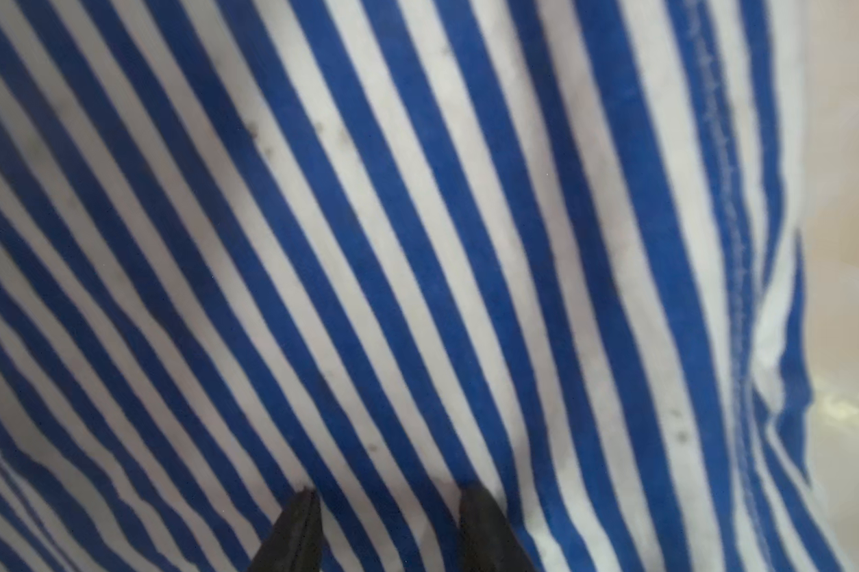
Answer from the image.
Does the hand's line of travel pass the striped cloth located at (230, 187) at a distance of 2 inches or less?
No
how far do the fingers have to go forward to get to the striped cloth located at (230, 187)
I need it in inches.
0.4 inches
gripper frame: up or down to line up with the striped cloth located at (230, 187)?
Up
